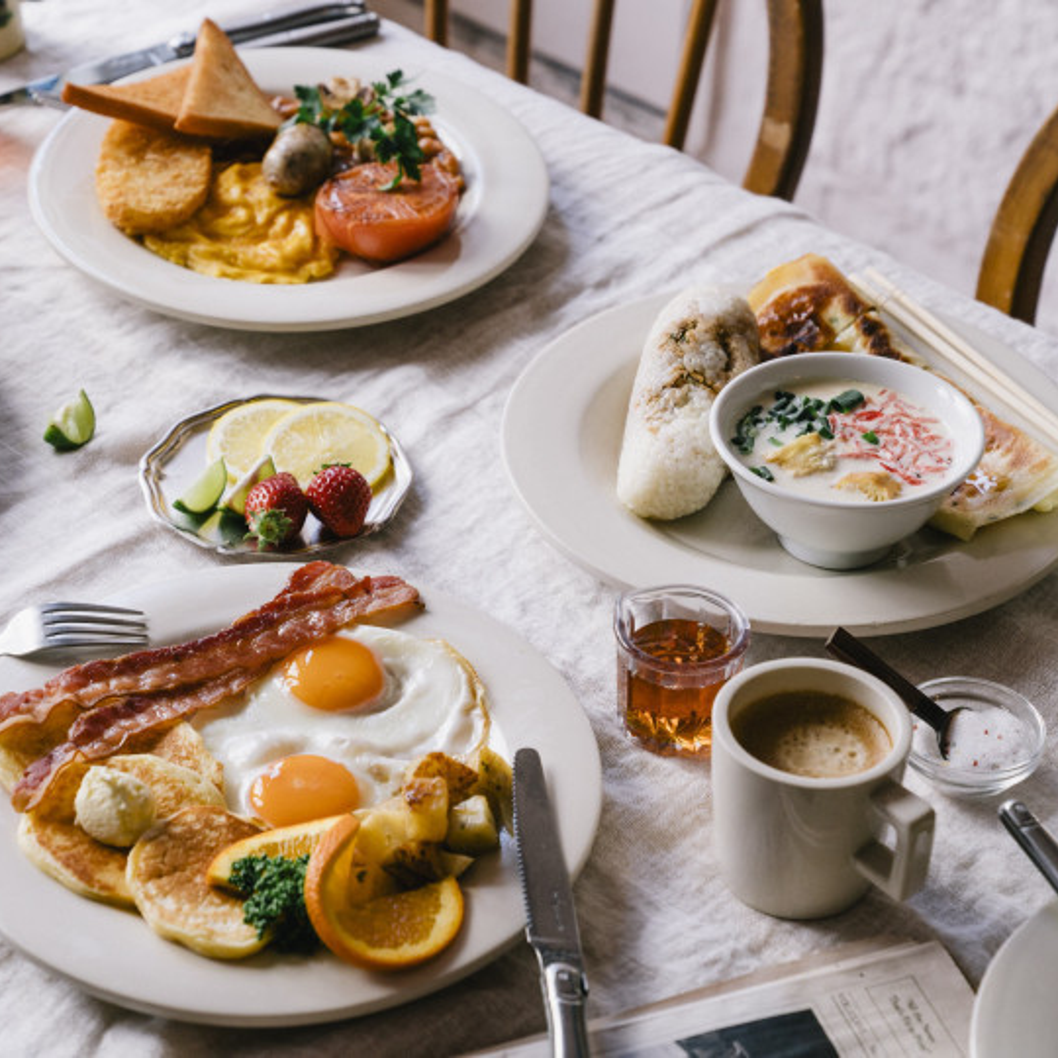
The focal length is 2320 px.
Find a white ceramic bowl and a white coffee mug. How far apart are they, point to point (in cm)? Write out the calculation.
White ceramic bowl: pixel (849, 516), depth: about 97.9 cm
White coffee mug: pixel (816, 814), depth: about 83.4 cm
Gap in the image plane: about 11.7 cm
Depth gap = 97.9 - 83.4 = 14.5 cm
Total distance = sqrt(gap in the image plane^2 + depth gap^2) = sqrt(11.7^2 + 14.5^2) = 18.6 cm
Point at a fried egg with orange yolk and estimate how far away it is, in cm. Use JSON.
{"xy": [343, 723], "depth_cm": 93.9}
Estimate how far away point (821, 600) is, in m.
0.99
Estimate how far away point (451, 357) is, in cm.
120.8
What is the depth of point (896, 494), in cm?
98.6
